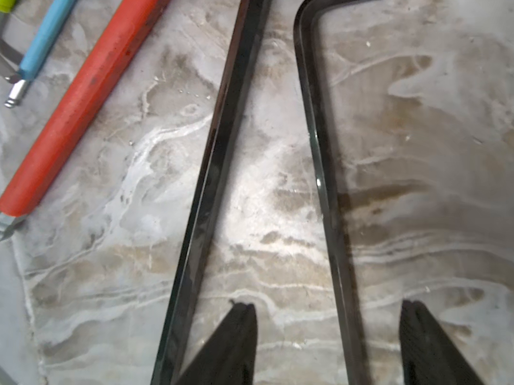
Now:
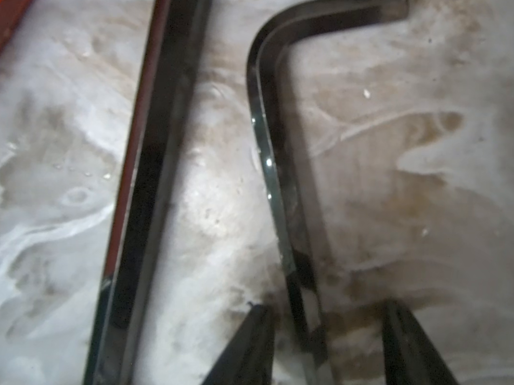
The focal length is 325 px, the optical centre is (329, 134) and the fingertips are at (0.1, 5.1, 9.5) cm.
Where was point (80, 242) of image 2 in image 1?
[189, 139]
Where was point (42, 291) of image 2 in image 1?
[164, 171]
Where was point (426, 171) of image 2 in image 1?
[407, 95]
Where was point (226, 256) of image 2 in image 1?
[277, 151]
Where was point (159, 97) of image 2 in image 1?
[242, 47]
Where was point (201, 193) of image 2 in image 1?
[263, 108]
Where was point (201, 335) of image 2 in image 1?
[258, 205]
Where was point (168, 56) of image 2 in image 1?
[249, 20]
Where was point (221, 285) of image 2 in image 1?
[273, 171]
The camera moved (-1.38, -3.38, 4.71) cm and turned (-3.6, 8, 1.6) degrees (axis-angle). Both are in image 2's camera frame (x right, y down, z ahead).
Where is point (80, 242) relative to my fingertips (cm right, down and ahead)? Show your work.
In image 1: (189, 139)
Lens distortion: small
Without the rotation = (189, 139) rotated by (3.6, -8, -1.6) degrees = (131, 123)
Disparity in y = 123 - 242 = -119 px
Pixels from centre = 123 - 134 = -11 px
Depth = (focal length * move down - pixels from centre * move ahead) / disparity = (325 * (-3.38) - (-11) * 4.71) / (-119) = (-1098.5 - (-51.81)) / (-119) = -1046.69 / (-119) = 8.8 cm
Right of the camera ~ -6.8 cm
Down from the camera ~ 2.7 cm
Offset = (right, down, depth) - fingertips = (-6.8, 2.7, 8.8) - (0.1, 5.1, 9.5) = (-6.9, -2.4, -0.7) cm
Between the fingers? no
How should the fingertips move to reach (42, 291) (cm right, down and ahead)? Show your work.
In image 1: (164, 171)
Lens distortion: small
Without the rotation = (164, 171) rotated by (3.6, -8, -1.6) degrees = (104, 158)
Disparity in y = 158 - 291 = -133 px
Pixels from centre = 158 - 134 = 24 px
Depth = (focal length * move down - pixels from centre * move ahead) / disparity = (325 * (-3.38) - 24 * 4.71) / (-133) = (-1098.5 - 113.04) / (-133) = -1211.54 / (-133) = 9.1 cm
Right of the camera ~ -8.1 cm
Down from the camera ~ 4.1 cm
Offset = (right, down, depth) - fingertips = (-8.1, 4.1, 9.1) - (0.1, 5.1, 9.5) = (-8.2, -1.0, -0.4) cm
Between the fingers? no
